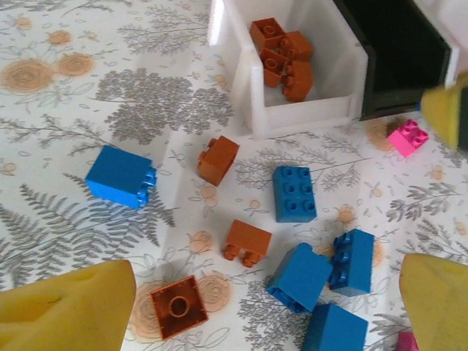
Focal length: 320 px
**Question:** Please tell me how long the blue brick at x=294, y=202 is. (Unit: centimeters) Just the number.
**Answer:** 5.1

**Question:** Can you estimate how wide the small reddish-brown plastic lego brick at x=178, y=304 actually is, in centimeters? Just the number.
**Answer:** 3.0

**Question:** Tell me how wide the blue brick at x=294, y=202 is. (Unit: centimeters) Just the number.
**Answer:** 3.3

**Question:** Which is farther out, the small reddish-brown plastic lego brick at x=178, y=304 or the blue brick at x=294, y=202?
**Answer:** blue brick

